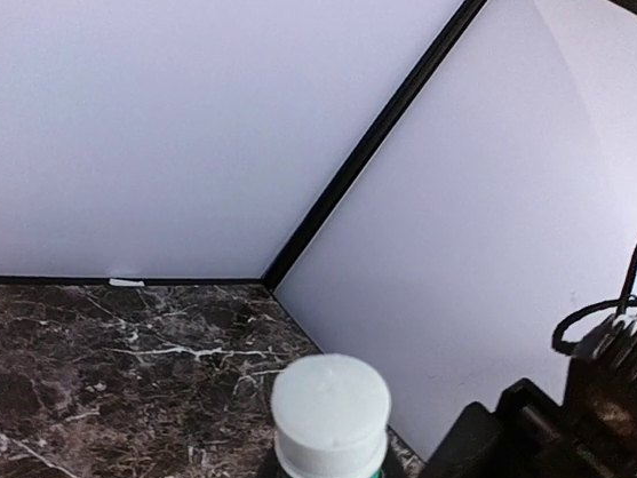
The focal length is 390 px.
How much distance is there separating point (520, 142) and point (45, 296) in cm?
81.1

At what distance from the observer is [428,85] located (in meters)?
0.759

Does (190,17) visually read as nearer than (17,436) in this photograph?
No

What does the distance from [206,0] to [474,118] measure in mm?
536

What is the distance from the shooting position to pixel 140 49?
1.269 feet

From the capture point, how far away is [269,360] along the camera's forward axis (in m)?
0.629

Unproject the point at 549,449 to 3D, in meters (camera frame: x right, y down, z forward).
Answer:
(0.092, 0.083, 0.122)

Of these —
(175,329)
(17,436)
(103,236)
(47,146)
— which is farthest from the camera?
(175,329)

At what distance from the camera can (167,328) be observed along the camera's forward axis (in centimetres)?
54.1

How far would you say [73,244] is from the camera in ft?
1.587

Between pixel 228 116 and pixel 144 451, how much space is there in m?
0.452

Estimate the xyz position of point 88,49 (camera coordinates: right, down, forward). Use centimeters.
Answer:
(-24.9, -20.6, 34.2)

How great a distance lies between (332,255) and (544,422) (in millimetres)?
720

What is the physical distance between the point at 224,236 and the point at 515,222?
53.5 cm

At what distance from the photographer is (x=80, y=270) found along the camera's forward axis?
0.519m

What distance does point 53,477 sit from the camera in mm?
258

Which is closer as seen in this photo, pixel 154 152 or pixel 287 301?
pixel 154 152

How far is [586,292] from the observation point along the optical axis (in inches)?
22.41

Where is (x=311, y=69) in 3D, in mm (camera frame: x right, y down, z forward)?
(-11, -271, 587)

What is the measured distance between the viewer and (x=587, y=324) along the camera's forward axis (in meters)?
0.571

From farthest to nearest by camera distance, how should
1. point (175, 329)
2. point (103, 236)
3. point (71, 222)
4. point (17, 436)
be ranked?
1. point (175, 329)
2. point (103, 236)
3. point (71, 222)
4. point (17, 436)

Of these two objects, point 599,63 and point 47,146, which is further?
point 599,63

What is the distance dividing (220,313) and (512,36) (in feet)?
2.572
